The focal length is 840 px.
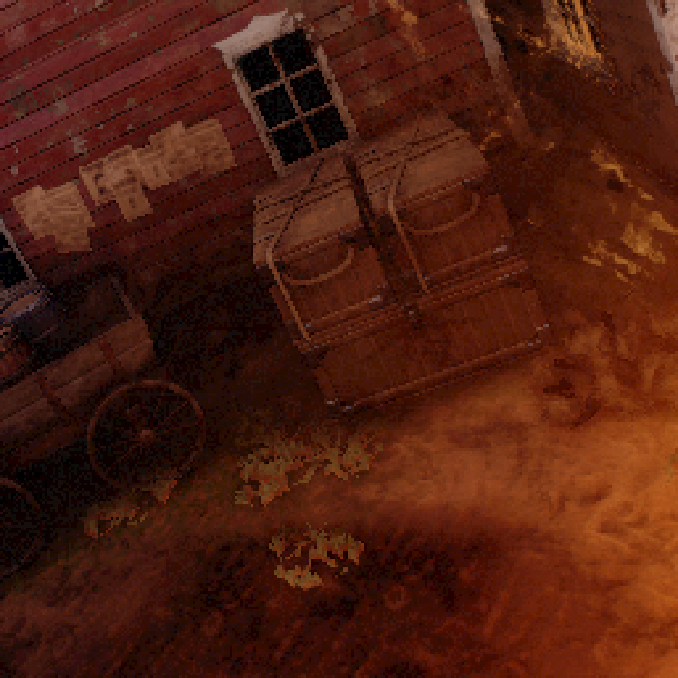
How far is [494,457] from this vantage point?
22.7 ft

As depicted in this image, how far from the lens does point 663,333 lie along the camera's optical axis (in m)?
6.85

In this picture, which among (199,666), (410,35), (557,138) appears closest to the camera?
(199,666)

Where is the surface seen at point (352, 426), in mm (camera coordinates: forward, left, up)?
(7933, -43, -754)

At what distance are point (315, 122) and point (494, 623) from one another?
594 cm

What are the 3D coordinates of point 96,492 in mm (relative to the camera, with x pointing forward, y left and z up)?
(8549, 2537, -1560)

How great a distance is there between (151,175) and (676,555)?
235 inches

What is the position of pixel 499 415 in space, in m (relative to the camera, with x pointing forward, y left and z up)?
(7.35, -1.21, -0.58)

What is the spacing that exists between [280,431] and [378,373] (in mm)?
1092

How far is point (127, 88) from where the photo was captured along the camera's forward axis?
8.46m

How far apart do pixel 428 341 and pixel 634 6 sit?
121 inches

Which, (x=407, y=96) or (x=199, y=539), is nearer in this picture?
(x=199, y=539)

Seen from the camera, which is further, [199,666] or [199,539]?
[199,539]

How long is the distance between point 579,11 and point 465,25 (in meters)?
1.21

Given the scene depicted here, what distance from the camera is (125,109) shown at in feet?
28.0

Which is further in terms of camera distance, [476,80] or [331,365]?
[476,80]

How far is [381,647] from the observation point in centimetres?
578

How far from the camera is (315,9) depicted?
8285mm

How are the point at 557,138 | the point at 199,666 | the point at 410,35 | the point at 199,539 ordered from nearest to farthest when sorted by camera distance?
the point at 199,666, the point at 199,539, the point at 410,35, the point at 557,138

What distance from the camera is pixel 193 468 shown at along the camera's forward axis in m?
8.28

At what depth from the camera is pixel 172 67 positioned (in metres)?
8.41

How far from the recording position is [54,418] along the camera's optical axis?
768cm

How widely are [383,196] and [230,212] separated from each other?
2.45m
